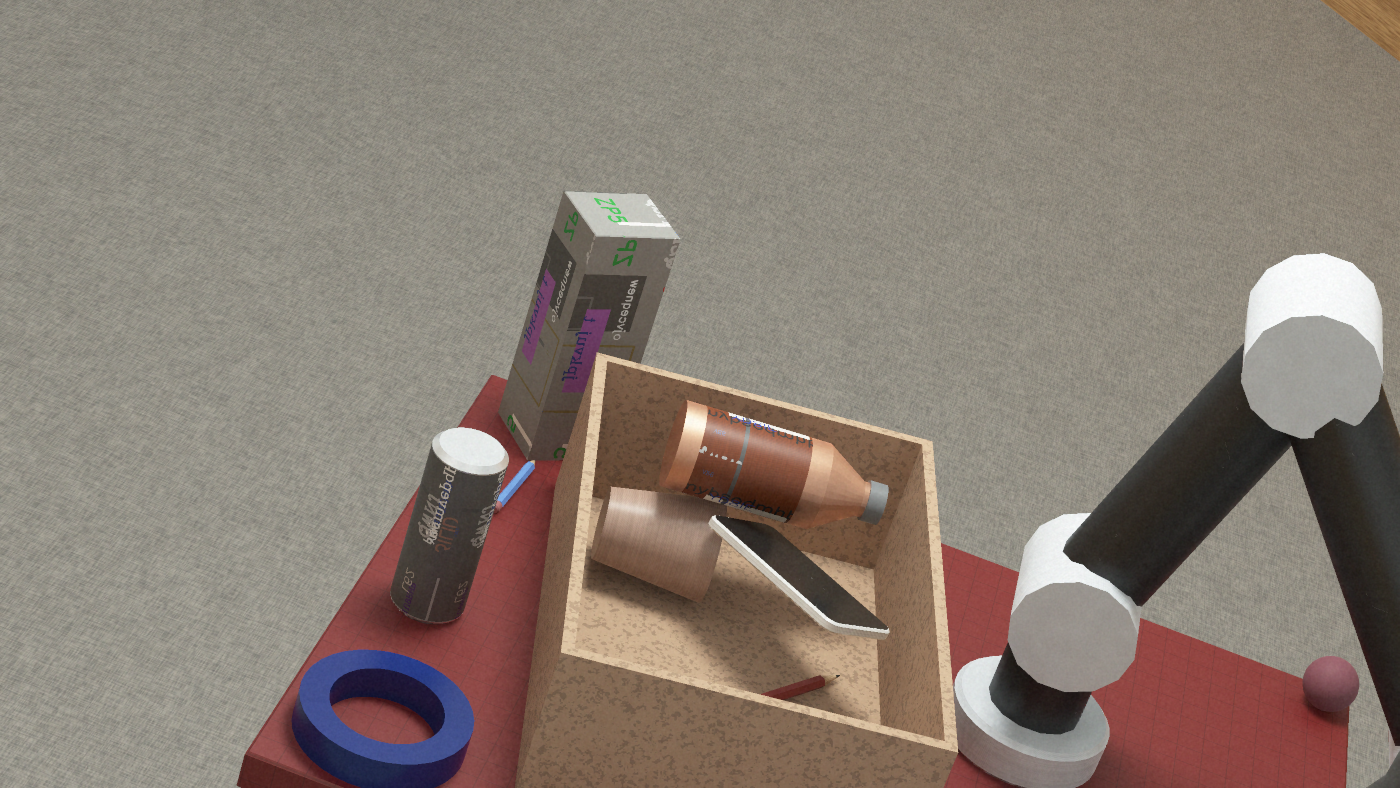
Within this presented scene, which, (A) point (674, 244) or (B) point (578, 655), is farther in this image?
(A) point (674, 244)

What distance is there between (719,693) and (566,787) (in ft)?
0.406

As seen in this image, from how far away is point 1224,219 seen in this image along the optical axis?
194.53 inches

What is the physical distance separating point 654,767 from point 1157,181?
3.348 metres

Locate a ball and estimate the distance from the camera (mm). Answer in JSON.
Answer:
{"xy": [1330, 683], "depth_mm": 2171}

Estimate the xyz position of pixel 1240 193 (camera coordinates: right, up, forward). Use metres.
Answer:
(0.959, 0.356, 5.060)

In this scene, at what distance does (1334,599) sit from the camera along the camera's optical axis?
3.934 meters

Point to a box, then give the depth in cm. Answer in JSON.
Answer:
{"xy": [585, 311], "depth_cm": 211.2}

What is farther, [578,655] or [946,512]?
[946,512]

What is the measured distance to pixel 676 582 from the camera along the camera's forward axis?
2038 mm

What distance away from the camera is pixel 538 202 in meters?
4.260

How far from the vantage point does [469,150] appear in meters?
4.340

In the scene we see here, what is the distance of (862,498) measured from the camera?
6.701 ft

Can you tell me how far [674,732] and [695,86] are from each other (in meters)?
3.068

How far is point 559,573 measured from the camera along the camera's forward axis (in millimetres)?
1925

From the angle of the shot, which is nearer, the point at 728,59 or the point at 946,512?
the point at 946,512

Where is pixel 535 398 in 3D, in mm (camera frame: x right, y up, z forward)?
(-125, -3, 2162)

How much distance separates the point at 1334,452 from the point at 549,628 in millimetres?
524

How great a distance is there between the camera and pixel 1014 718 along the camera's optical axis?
2000 millimetres
